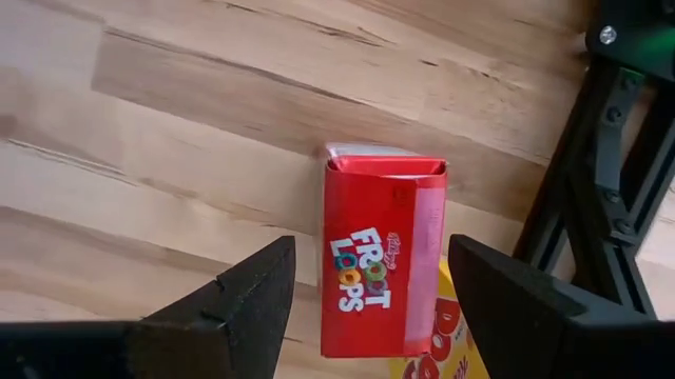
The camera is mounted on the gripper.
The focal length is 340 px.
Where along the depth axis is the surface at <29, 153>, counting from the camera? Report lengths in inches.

8.2

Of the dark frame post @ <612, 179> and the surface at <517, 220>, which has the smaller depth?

dark frame post @ <612, 179>

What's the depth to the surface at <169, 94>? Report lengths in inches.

8.1

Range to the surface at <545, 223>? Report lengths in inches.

8.9

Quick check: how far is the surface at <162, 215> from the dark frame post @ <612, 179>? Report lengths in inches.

10.8

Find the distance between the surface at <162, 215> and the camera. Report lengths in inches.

8.7

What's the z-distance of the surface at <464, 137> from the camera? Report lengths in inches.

8.8

